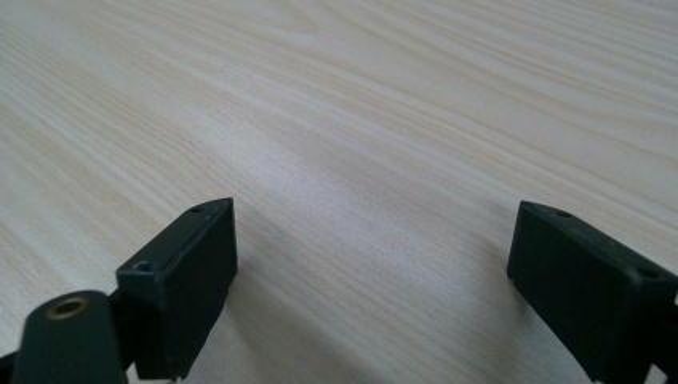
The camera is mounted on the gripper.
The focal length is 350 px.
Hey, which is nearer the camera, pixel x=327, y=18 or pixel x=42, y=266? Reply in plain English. Pixel x=42, y=266 is in front.
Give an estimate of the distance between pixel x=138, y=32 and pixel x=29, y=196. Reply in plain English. That's roughly 0.084m.
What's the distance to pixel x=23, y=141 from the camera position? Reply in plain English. I'd estimate 0.127m.
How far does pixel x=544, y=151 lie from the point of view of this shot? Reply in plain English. The depth is 0.125m.
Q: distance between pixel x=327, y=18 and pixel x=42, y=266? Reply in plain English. Around 0.144m.
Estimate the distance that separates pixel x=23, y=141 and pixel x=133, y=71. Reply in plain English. Roughly 0.047m.
